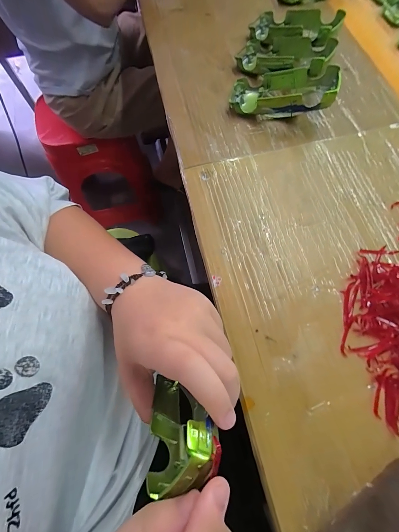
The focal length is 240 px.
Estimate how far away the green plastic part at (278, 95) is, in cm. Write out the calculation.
Endpoints: (228, 104), (340, 84)
Physical size ≈ 14.8 cm
Apparent size = √((340 - 228)² + (104 - 84)²) = 114 px
Depth = focal length × physical size / apparent size = 240 × 14.8 / 114 = 31.2 cm
